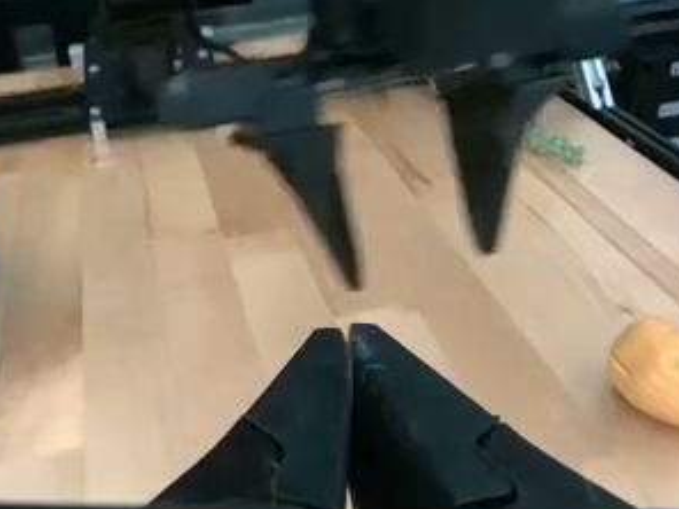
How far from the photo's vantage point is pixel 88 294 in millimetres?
442

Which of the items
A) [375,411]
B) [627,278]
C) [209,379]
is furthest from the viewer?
[627,278]

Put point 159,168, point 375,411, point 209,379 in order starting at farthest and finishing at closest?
point 159,168
point 209,379
point 375,411

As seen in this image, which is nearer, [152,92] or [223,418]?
[223,418]

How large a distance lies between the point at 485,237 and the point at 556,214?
0.207 m

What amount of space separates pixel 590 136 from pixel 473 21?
0.417 meters

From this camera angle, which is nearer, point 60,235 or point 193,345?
point 193,345

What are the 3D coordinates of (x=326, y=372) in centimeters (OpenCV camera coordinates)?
(-0.2, 1.4, 8.7)

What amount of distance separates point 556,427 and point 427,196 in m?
0.217

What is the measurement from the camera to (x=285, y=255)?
475 millimetres

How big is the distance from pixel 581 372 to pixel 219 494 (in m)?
0.357

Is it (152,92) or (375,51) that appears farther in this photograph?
(152,92)

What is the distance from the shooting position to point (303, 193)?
0.283 m

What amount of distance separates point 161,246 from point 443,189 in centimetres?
20.5

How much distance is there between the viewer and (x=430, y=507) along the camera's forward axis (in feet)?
0.216

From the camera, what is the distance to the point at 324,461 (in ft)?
0.217

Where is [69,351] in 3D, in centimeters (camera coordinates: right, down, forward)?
(-14.9, 5.4, 40.1)

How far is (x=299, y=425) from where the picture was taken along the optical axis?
7.3 cm

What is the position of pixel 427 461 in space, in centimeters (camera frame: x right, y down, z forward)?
(0.8, 1.8, 6.8)

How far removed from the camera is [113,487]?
0.328 meters

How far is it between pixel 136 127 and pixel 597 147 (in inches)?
15.00

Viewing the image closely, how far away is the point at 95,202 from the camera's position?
1.749 ft

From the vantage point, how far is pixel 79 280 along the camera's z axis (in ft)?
1.487
